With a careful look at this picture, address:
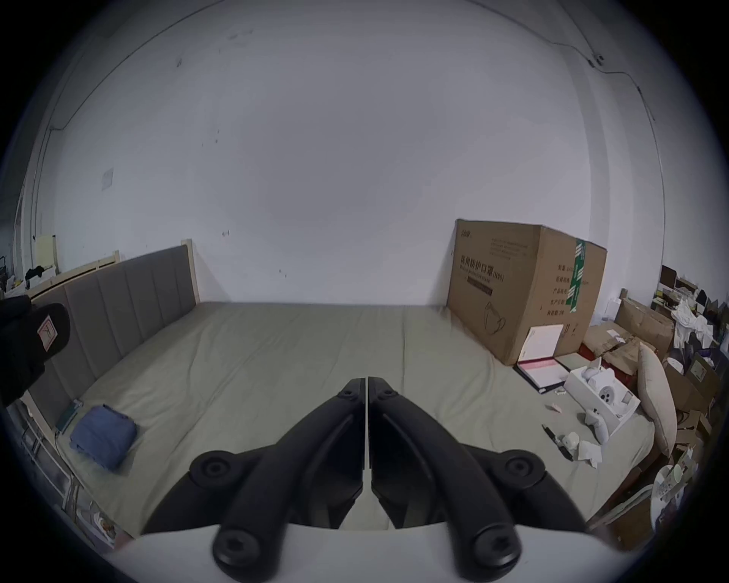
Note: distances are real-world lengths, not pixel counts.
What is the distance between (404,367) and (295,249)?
2.545ft

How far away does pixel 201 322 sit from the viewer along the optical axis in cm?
82.2

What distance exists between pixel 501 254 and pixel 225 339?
3.663ft

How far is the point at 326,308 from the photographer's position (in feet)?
3.540

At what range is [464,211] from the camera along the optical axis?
103.3 centimetres

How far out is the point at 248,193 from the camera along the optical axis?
94.0 cm

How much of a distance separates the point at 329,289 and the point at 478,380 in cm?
82.7

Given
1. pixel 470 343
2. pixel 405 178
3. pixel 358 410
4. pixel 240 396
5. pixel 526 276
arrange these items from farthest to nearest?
1. pixel 405 178
2. pixel 470 343
3. pixel 526 276
4. pixel 240 396
5. pixel 358 410

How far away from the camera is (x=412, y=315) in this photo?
41.36 inches

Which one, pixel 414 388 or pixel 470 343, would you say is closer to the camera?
pixel 414 388

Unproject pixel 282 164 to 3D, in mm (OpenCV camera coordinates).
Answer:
(-409, -636, 911)

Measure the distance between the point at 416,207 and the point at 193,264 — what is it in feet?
4.272

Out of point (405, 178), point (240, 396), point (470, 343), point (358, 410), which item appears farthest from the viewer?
point (405, 178)

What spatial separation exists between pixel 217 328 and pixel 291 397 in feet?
1.827

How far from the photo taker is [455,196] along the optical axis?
1011 mm

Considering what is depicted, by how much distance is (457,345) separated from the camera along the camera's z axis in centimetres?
77.4

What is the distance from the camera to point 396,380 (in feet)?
1.925

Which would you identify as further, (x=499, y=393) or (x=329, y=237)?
(x=329, y=237)

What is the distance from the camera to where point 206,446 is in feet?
0.987

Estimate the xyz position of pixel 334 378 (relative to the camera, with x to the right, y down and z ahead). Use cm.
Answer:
(-8.6, 24.8, 58.6)

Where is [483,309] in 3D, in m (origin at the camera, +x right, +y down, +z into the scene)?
(0.505, 0.076, 0.821)

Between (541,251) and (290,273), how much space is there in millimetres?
1098

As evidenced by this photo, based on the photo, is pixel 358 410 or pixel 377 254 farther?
pixel 377 254
